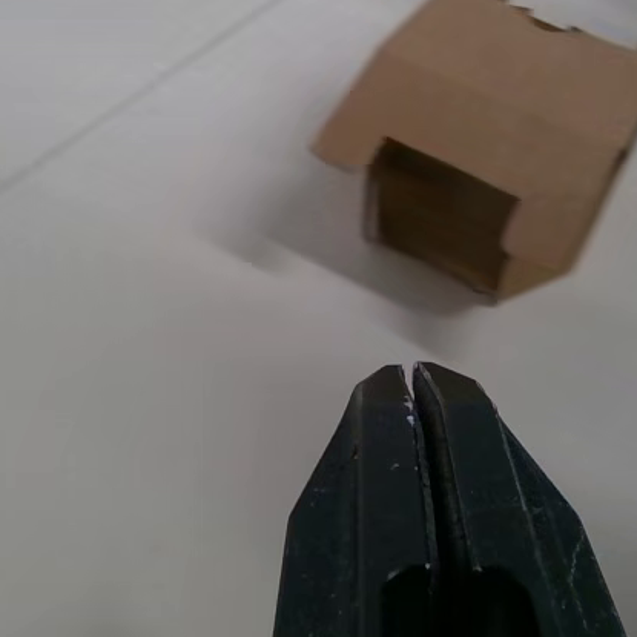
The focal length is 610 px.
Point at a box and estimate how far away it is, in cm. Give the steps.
Pixel: (496, 137)
Edges: (365, 68), (608, 192)
Size in the image = √((608 - 365)² + (192 - 68)²) = 273 px
True size ≈ 9.7 cm
Depth = focal length × true size / size in the image = 610 × 9.7 / 273 = 21.7 cm
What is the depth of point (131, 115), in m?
0.292
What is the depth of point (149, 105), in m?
0.297
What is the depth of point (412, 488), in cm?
6.3
